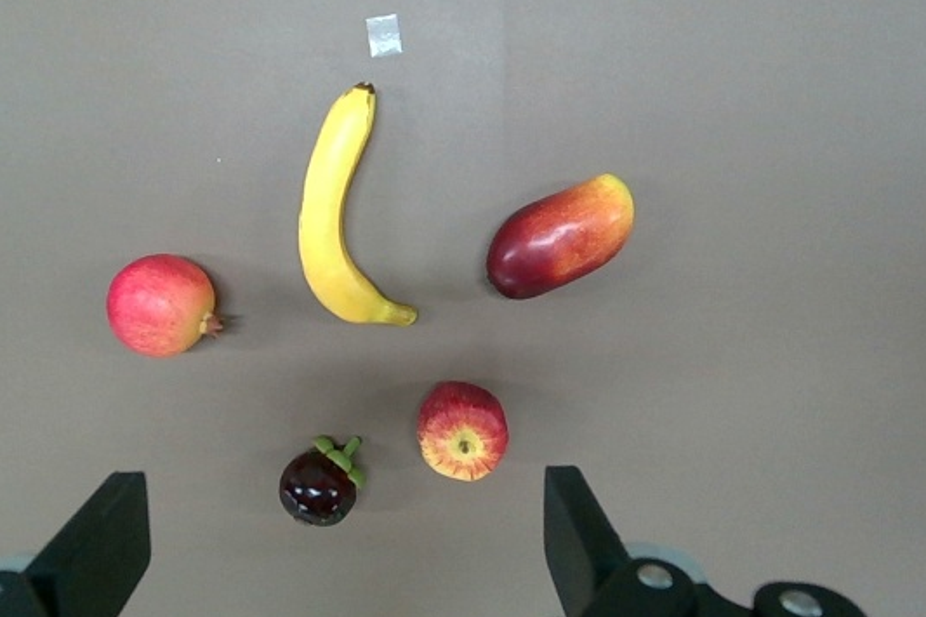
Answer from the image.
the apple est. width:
6.6 centimeters
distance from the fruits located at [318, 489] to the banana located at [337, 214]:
21.2 centimeters
